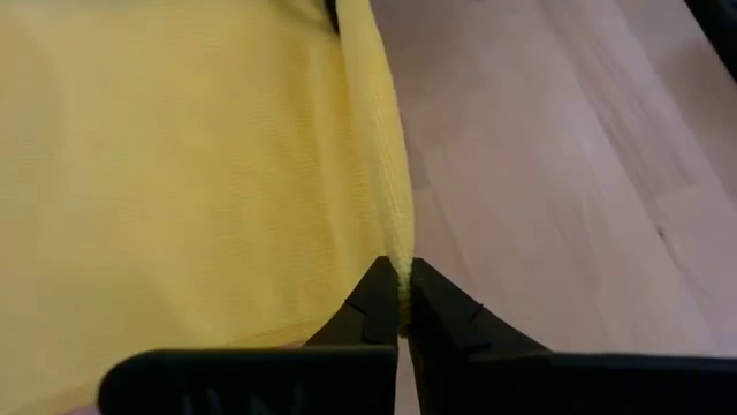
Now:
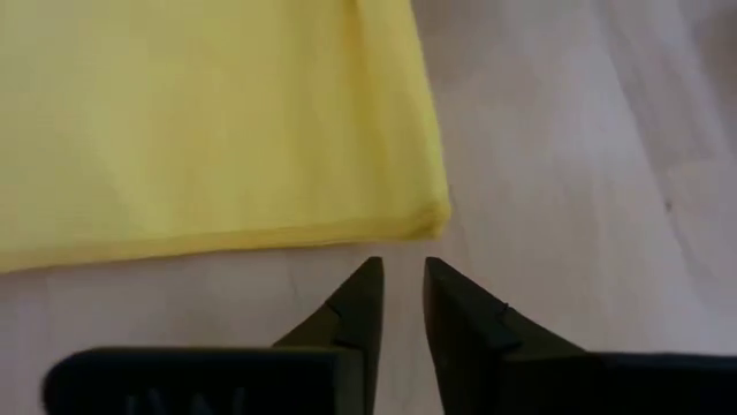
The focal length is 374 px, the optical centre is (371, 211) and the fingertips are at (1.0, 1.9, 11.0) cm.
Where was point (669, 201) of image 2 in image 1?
[661, 229]
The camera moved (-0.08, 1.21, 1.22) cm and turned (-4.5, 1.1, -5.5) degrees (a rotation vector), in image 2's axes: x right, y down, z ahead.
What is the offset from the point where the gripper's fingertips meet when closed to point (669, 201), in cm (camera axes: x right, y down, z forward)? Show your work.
In image 1: (661, 229)
Lens distortion: small
Corrected for the turn = (661, 229) rotated by (4.5, -1.1, 5.5) degrees = (647, 226)
Disparity in y = 226 − 201 = 25 px
Pixels from centre = 226 − 211 = 15 px
Depth = (focal length × move down − pixels from centre × move ahead) ÷ disparity = (374 × 1.21 − 15 × 1.22) ÷ 25 = (452.54 − 18.3) ÷ 25 = 434.24 ÷ 25 = 17.4 cm
Right of the camera = (x − centre x) × depth ÷ focal length = (669 − 371) × 17.4 ÷ 374 = 13.9 cm
Down from the camera = (y − centre y) × depth ÷ focal length = (201 − 211) × 17.4 ÷ 374 = -0.5 cm
From the fingertips = (right, down, depth) − fingertips = (13.9, -0.5, 17.4) − (1.0, 1.9, 11.0) = (12.9, -2.4, 6.4) cm
Is that point where the fingertips would close? no
